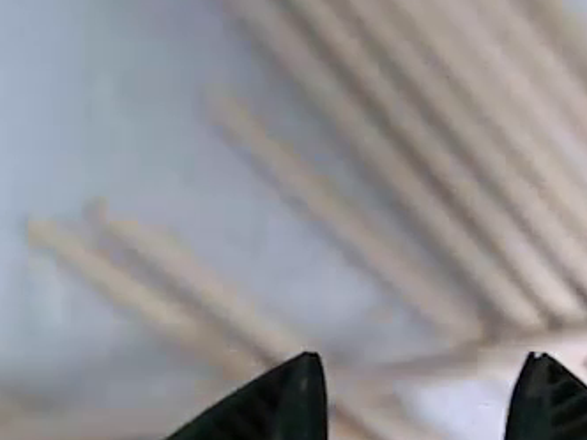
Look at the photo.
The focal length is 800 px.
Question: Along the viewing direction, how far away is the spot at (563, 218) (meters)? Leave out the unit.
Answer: 0.145

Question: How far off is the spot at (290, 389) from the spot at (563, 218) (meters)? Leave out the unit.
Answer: 0.061

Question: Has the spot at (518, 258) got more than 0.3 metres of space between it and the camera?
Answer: no

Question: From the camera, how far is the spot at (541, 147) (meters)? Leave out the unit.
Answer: 0.145

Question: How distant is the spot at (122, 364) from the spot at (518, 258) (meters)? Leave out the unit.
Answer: 0.077

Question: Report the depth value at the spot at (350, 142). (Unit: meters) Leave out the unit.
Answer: 0.150

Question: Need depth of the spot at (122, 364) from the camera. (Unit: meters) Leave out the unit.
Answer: 0.153

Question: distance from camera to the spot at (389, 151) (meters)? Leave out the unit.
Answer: 0.149

